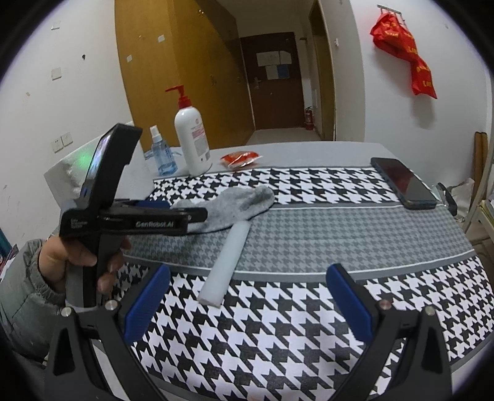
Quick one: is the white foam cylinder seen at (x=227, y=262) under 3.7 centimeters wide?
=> Yep
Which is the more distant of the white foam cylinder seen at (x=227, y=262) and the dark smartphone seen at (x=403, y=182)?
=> The dark smartphone
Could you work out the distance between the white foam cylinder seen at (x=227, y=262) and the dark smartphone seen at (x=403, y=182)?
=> 30.8 centimeters
